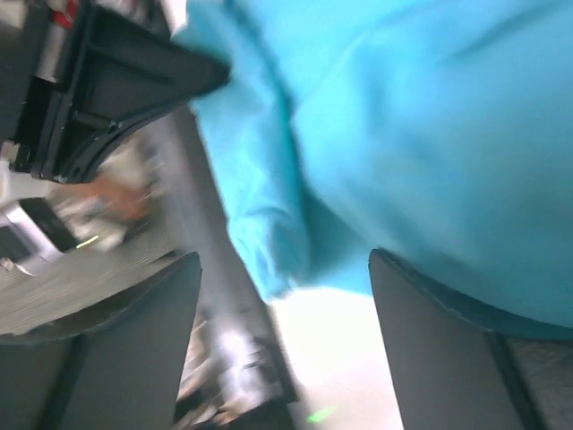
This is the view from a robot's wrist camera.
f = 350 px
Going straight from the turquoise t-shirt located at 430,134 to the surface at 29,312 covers 100.5 centimetres.
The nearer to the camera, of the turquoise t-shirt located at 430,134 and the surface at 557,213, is the surface at 557,213.
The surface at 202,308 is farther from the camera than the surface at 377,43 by 69.2 centimetres.
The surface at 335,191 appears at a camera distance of 16.3 centimetres.
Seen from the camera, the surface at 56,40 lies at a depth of 17.1 centimetres.
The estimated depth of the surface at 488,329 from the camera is 6.7 centimetres.
